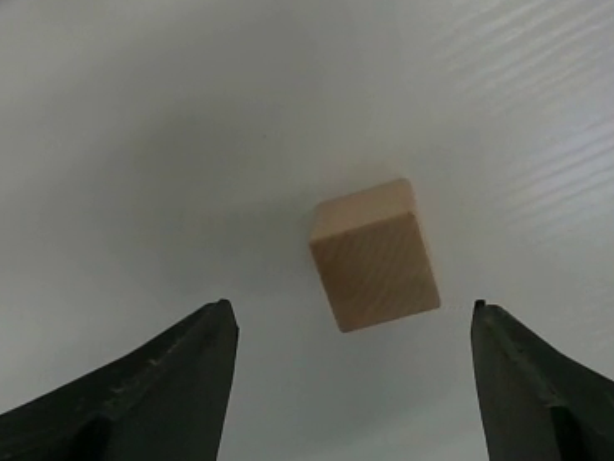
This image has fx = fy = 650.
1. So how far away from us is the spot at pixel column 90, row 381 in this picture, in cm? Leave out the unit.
10.0
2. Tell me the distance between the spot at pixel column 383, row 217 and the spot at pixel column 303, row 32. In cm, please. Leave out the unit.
5.7
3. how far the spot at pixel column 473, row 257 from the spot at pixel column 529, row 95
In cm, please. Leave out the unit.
5.3
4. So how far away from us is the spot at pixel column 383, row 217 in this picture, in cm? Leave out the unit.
17.2
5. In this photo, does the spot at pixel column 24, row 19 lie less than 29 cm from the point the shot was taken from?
yes
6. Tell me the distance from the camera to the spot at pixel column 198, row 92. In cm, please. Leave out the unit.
19.2
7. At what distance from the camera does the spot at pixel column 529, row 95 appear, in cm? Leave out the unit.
18.3
